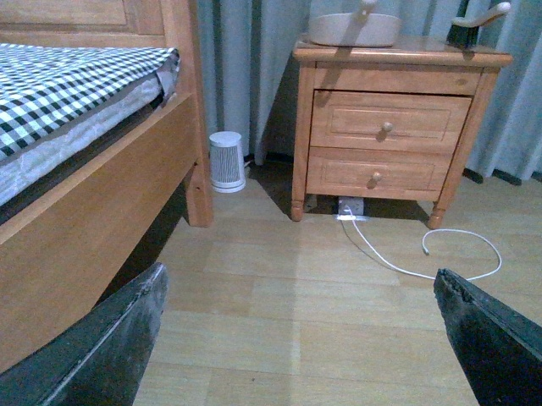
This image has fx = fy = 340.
Prompt: Forward distance along the approach axis, fingertips to the black-and-white check sheet @ (x=49, y=85), in centimetres?
Response: Roughly 34.1 cm.

Prompt: In which direction and by how much should the end effector translate sideways to align with the black-and-white check sheet @ (x=49, y=85), in centimetres?
Response: Left 27.1 cm.

